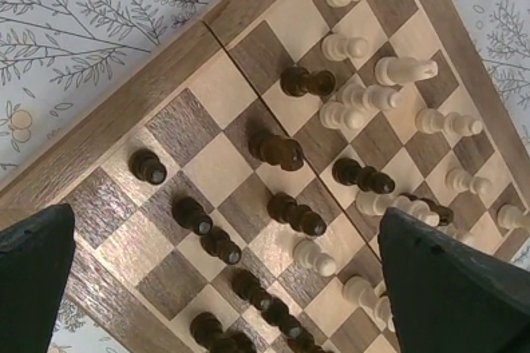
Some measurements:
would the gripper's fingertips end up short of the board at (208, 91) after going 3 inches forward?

Yes

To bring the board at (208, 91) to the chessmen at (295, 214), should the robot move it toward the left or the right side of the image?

Right

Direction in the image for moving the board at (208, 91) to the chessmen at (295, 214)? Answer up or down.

Down

